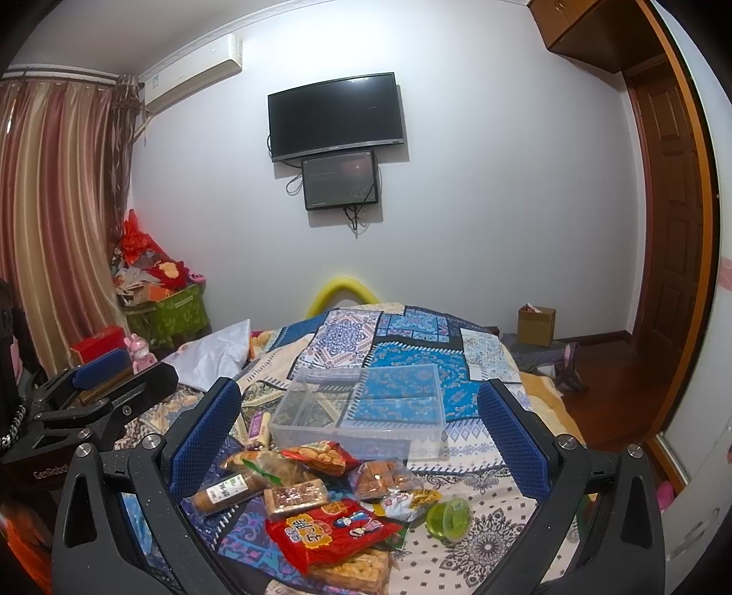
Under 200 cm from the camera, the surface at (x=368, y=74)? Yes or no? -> yes
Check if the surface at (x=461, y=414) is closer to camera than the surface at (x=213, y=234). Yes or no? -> yes
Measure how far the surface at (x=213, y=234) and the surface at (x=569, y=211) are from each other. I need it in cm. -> 222 cm
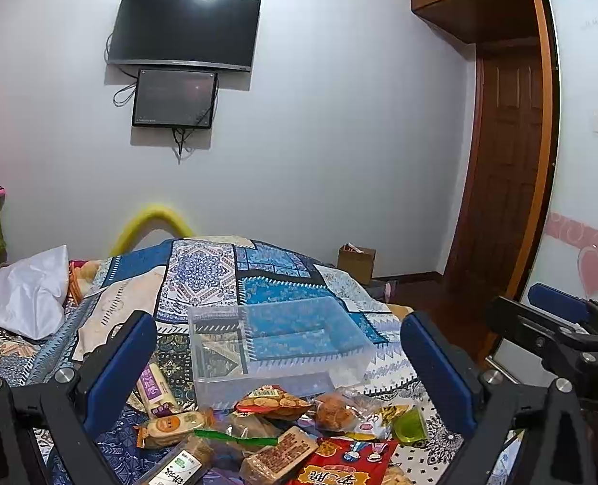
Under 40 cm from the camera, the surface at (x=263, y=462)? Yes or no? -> yes
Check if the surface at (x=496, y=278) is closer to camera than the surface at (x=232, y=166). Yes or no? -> no
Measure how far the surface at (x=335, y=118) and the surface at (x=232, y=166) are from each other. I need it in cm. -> 64 cm
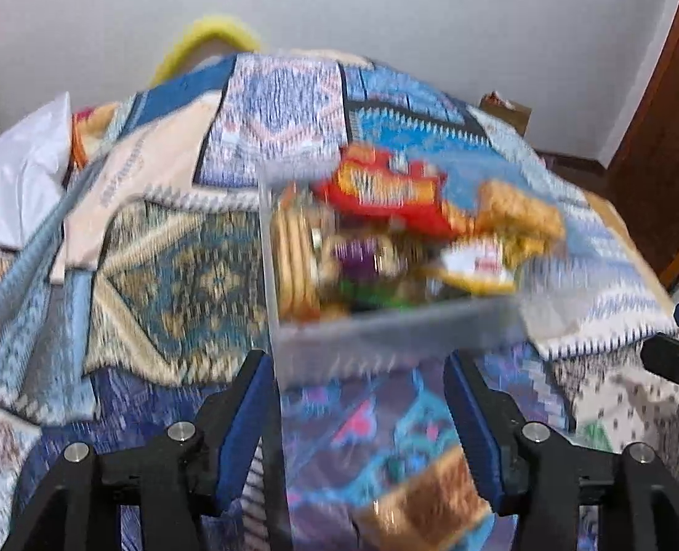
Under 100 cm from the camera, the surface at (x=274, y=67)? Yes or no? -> yes
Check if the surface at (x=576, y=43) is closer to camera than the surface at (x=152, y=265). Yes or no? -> no
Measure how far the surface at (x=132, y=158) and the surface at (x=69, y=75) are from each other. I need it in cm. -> 113 cm
